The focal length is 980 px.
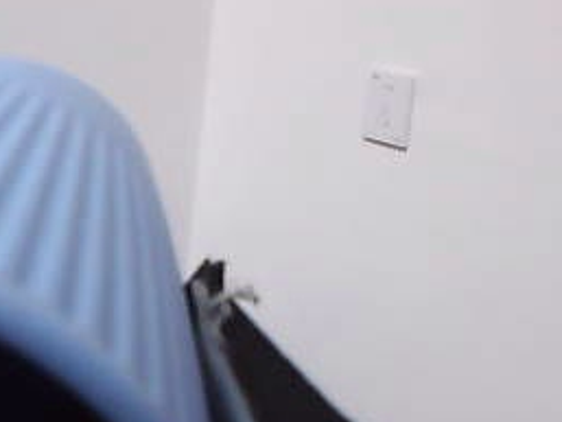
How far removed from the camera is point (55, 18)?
1.310 meters

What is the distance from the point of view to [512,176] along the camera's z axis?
1.004 m

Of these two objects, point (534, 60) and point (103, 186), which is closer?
point (103, 186)

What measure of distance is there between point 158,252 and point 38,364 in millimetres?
37

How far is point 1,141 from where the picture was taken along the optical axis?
4.53 inches

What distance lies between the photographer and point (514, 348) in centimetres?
103.0

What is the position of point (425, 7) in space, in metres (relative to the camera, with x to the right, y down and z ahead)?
(0.156, -0.221, 1.070)

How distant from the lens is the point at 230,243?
1.418 m

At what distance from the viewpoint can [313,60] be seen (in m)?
1.224

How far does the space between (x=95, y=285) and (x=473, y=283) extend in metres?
0.998

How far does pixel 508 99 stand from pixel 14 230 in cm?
94.7

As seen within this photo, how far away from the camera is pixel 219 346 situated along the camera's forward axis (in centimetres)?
11.5

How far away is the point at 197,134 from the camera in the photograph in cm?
143.3

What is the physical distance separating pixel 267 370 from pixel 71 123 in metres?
0.050

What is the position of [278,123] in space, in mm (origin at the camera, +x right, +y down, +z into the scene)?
(-3, -116, 1298)

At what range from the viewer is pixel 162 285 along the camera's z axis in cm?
11.0

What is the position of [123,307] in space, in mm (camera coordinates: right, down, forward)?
(-15, 9, 92)

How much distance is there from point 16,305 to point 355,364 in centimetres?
117.0

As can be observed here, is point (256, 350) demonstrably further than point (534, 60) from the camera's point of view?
No

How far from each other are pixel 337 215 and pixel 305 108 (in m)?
0.144
